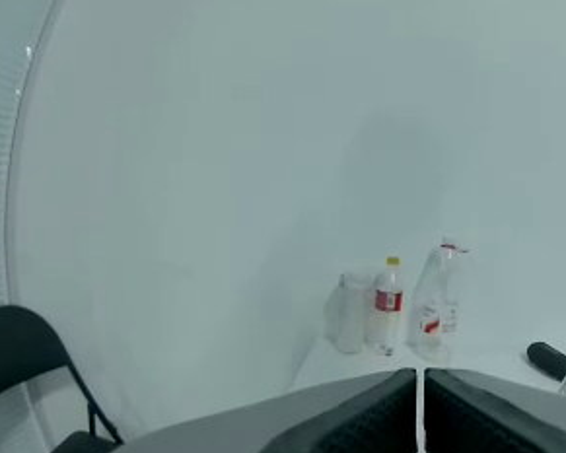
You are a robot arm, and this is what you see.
1. What's the z-distance of the point at x=541, y=238 from the camera?
54.1 cm
2. How far does the camera sit from the point at x=551, y=277?
53.2 cm
3. Estimate, in the real 3D scene, the distance from the point at x=421, y=158 to the point at x=551, y=277.
48.3 cm
4. Would you say the point at x=351, y=183 sits under 30 cm away from the camera?
no
5. If I'm looking through this camera, how far away is the point at x=253, y=383?
82.2 cm
6. Can you tell if the point at x=421, y=158 is more than 90 cm away from the camera?
no
